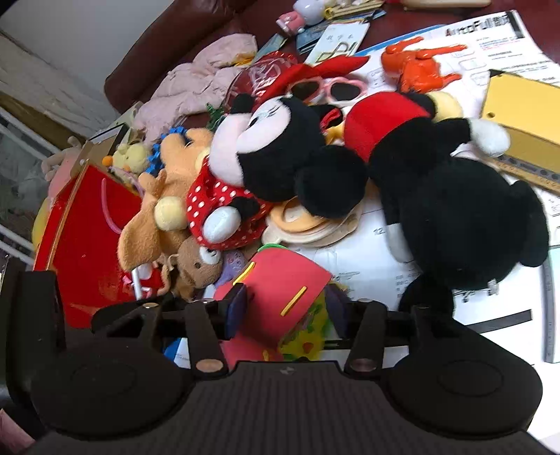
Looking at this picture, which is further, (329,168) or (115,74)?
(115,74)

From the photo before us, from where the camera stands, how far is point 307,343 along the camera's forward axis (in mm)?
174

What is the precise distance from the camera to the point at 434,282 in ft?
0.566

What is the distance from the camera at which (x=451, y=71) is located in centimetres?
26.4

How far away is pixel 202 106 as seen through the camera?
2.447 feet

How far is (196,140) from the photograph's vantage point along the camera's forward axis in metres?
0.323

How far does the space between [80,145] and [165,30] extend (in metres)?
0.948

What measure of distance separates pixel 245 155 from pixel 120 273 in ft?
1.206

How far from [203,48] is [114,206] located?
0.827 metres

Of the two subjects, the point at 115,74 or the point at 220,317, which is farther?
the point at 115,74

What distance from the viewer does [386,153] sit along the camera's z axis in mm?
169

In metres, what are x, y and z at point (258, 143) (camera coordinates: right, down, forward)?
(-0.023, -0.066, 0.200)

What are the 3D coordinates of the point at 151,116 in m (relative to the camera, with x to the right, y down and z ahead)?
(-0.518, -0.422, 0.836)

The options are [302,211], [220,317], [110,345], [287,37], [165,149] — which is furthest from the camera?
[287,37]

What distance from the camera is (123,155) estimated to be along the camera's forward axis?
742 millimetres

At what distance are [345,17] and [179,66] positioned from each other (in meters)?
0.692

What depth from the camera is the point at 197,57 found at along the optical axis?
0.826m

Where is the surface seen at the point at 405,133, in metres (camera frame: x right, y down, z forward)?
(0.081, -0.064, 0.159)

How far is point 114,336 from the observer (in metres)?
0.061

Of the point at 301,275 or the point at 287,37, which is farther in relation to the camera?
the point at 287,37

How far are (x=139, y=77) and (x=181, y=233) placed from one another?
123.9 cm

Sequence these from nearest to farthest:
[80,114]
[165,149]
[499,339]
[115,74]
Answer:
1. [499,339]
2. [165,149]
3. [115,74]
4. [80,114]

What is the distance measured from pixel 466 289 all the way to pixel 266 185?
6.82 inches
